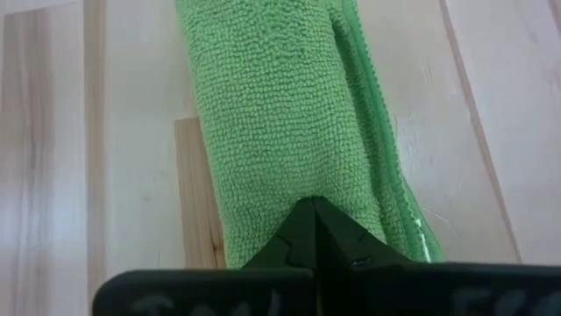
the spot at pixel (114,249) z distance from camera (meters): 0.12
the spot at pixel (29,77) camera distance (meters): 0.14
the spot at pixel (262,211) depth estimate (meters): 0.11
